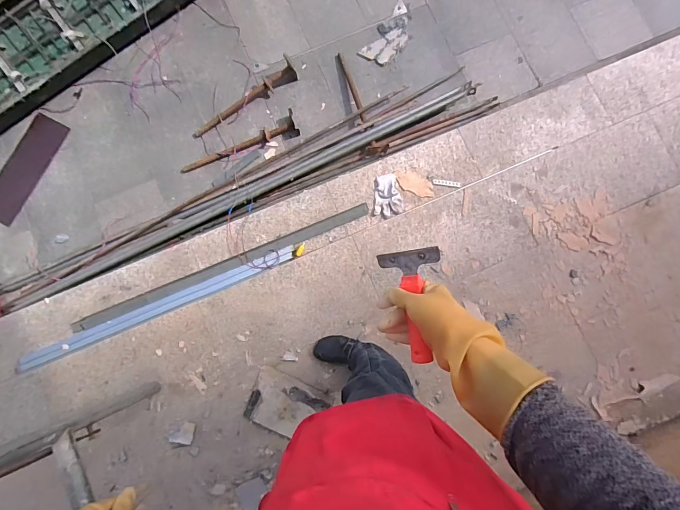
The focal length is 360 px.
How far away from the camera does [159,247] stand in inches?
61.30

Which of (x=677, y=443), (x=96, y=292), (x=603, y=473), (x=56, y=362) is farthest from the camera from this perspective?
(x=96, y=292)

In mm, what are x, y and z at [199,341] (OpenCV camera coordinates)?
(-500, 307, 1287)

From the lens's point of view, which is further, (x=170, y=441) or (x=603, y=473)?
(x=170, y=441)

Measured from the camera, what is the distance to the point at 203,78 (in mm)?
1743

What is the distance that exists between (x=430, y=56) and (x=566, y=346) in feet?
4.65

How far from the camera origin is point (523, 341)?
1.26 meters

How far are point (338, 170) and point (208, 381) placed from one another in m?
1.00

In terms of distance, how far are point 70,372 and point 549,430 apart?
1536mm

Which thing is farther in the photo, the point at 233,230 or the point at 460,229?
the point at 233,230

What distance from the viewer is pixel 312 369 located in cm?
126.3

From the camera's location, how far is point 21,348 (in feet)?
4.75

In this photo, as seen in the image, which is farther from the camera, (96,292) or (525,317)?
(96,292)

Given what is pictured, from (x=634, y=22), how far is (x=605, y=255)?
4.464 ft

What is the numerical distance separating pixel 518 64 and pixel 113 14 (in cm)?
194.6

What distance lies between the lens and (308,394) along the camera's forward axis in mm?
1237

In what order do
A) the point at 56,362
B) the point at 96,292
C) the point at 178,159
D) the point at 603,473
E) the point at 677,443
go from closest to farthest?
the point at 603,473, the point at 677,443, the point at 56,362, the point at 96,292, the point at 178,159

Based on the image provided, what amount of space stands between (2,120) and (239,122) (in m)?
1.06

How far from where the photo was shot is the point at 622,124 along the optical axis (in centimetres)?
141.2

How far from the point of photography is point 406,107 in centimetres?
163.1

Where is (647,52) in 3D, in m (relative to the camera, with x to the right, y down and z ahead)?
(1.352, -0.890, 1.584)

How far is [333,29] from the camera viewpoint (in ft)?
5.74

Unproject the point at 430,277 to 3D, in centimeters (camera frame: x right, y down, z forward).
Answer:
(32.3, 8.0, 128.9)
